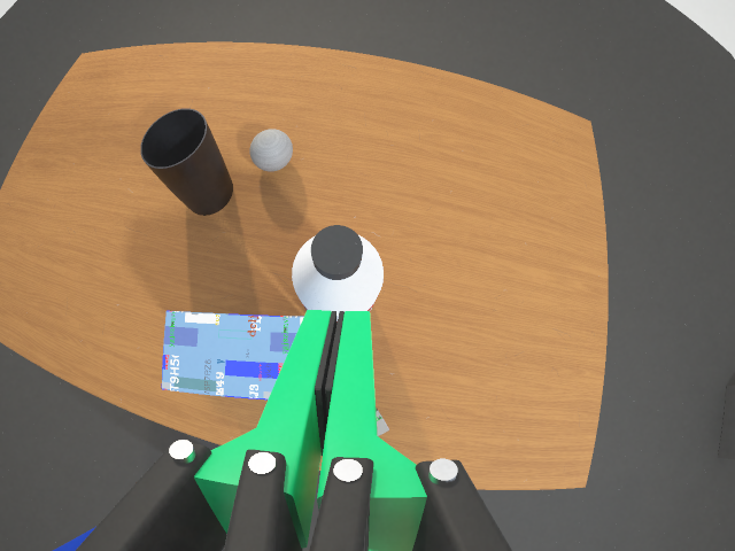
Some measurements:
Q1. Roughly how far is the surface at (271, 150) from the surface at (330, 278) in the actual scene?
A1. 22 cm.

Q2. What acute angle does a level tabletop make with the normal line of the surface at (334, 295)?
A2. 31 deg.

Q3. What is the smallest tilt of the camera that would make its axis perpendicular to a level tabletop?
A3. 15 deg.

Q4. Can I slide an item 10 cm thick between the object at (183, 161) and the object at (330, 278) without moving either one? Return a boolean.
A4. True

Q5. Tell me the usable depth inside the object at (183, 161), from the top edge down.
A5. 10 cm.

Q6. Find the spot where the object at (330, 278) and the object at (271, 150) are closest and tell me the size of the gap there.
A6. 13 cm.

